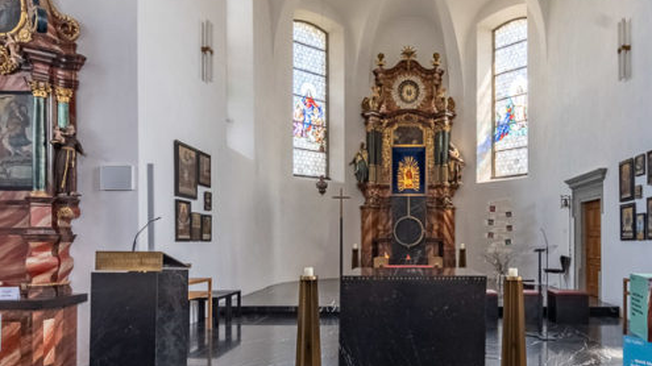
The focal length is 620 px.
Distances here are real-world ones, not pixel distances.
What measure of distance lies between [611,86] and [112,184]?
6.82 metres

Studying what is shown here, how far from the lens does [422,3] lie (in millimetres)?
14996

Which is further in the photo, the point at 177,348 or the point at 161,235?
the point at 161,235

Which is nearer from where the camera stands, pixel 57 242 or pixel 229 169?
pixel 57 242

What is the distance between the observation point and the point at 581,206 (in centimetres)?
1031

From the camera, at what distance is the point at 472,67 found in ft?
48.0

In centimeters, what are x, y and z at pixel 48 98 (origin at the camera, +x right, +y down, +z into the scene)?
(-252, -79, 612)

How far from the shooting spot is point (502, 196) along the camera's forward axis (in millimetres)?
13886

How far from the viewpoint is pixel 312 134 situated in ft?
48.1

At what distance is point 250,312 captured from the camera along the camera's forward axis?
29.7 ft

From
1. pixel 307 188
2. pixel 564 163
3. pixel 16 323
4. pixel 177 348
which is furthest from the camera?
pixel 307 188

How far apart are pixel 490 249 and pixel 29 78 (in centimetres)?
1055

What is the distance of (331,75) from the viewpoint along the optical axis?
15078 millimetres

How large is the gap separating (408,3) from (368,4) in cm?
117

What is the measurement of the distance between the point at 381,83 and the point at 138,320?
11.0 m

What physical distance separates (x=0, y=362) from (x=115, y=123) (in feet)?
7.68

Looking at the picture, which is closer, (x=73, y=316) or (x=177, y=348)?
(x=177, y=348)

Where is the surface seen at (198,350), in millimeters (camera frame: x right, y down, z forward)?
(-1220, 1660, 6388)

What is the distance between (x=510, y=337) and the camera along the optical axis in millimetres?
4830

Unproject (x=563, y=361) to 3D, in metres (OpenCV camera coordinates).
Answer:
(2.16, 1.62, 5.37)

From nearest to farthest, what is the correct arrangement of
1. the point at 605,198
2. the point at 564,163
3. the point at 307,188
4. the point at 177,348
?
the point at 177,348, the point at 605,198, the point at 564,163, the point at 307,188

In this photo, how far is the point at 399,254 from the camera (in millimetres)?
13731

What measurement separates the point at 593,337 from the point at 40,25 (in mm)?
6500
